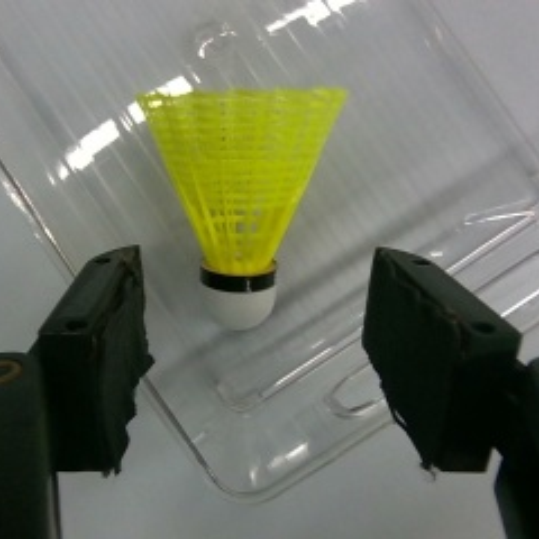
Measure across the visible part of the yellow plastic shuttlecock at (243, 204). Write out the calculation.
Physical span ≈ 8.1 cm
Endpoints: (241, 91), (247, 327)
Span in the image = √((247 - 241)² + (327 - 91)²) = 236 px
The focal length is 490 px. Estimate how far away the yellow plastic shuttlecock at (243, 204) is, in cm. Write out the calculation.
Distance = focal length · physical span / span in the image = 490 · 8.1 / 236 = 16.8 cm
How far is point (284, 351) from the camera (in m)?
0.192
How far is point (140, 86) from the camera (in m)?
0.192
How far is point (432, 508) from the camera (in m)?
0.191
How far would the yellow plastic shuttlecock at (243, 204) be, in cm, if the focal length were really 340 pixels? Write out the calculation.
Distance = focal length · physical span / span in the image = 340 · 8.1 / 236 = 11.7 cm
